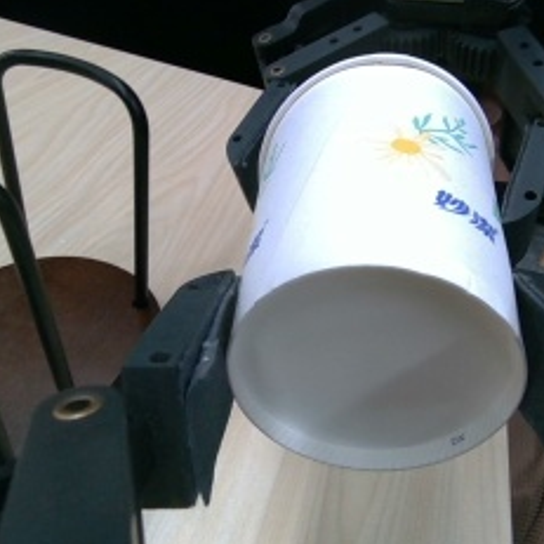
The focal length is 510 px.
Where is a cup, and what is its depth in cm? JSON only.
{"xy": [380, 363], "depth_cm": 8.1}
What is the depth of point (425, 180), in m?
0.084
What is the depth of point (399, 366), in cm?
8.1
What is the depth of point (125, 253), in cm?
31.2
